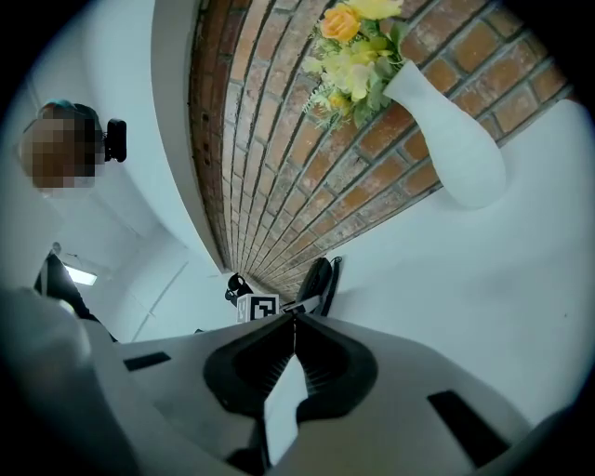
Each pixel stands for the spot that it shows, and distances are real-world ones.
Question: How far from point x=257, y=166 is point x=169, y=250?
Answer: 272.6 centimeters.

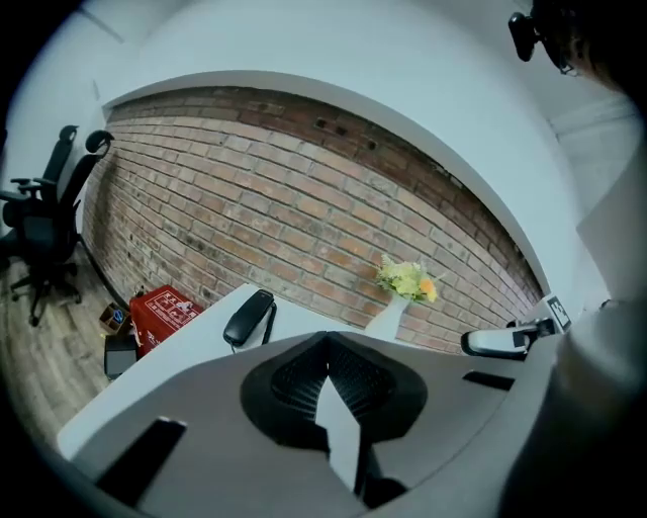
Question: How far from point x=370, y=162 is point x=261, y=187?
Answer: 36.8 centimeters.

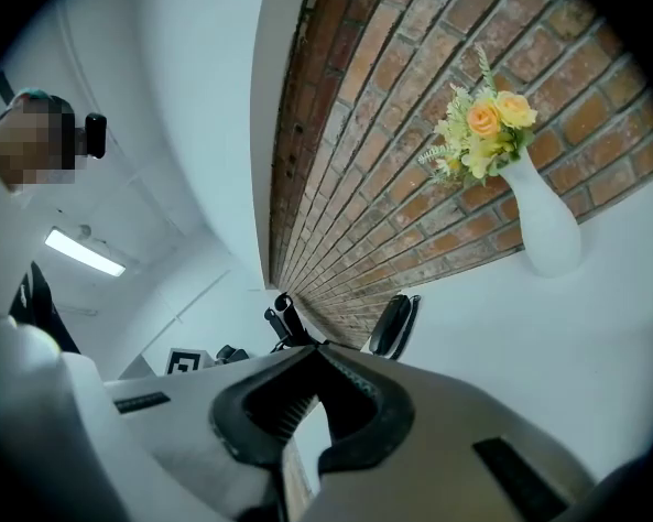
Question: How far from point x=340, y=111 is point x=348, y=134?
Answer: 5.8 centimeters.

